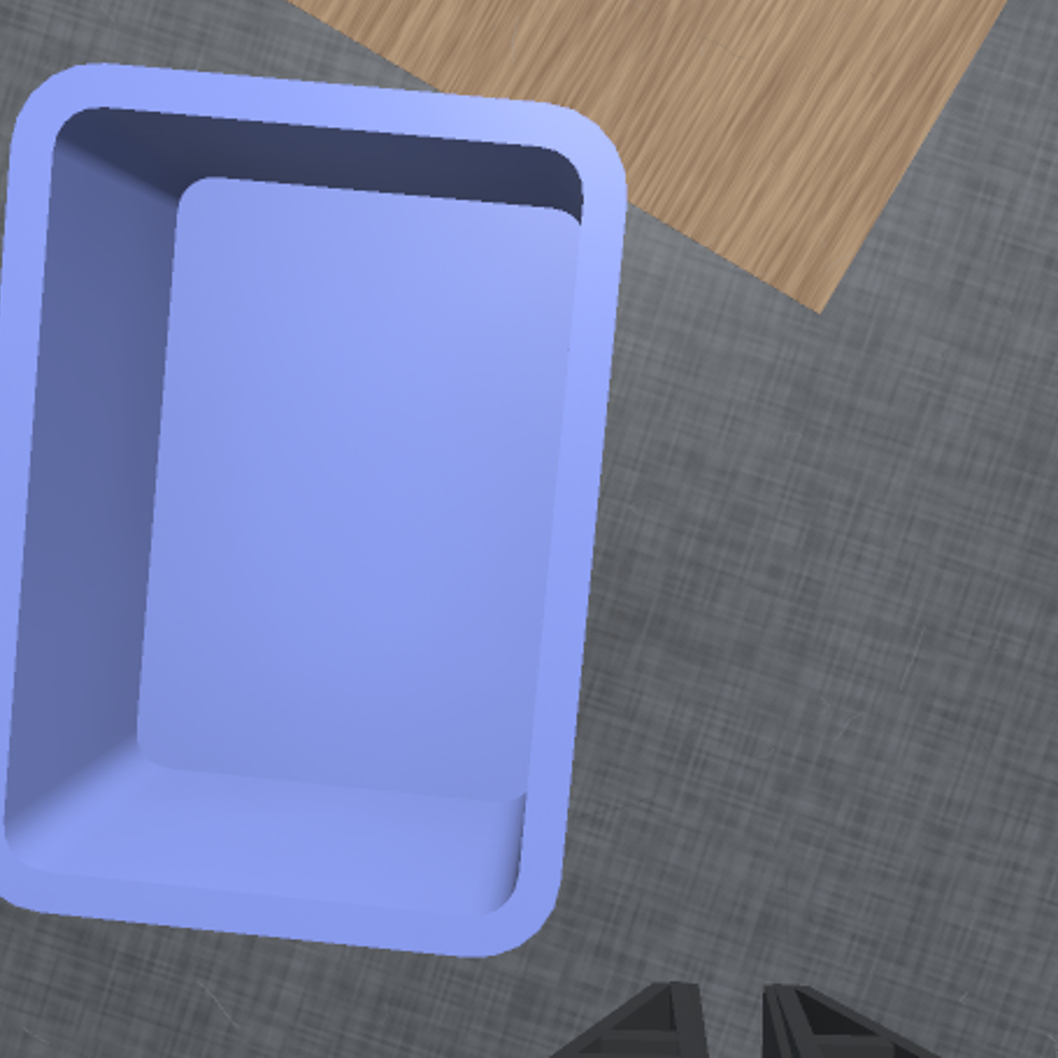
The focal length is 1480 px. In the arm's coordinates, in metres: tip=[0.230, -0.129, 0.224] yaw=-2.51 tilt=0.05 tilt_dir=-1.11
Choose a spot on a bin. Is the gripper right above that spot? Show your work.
Bin: pixel (291, 505)
Where the gripper would land: (655, 693)
Offset right in the picture ≈ -0.084 m
Offset up in the picture ≈ 0.044 m
Picture right, in the arm's axes = (cos(yaw), sin(yaw)) = (cos(-2.51), sin(-2.51)) = (-0.807, -0.590)
Picture up, in the arm's axes = (-sin(yaw), cos(yaw)) = (0.590, -0.807)
Move = offset right × picture right + offset up × picture up = -0.084 × (-0.807, -0.590) + 0.044 × (0.590, -0.807) = (0.094, 0.014) m
Target = tip + move = (0.230, -0.129) + (0.094, 0.014) = (0.324, -0.115) m
Distance to move = √(0.094² + 0.014²) = 0.095 m
Lined up (within 0.02 m)? 0.095 ≥ 0.02, so no
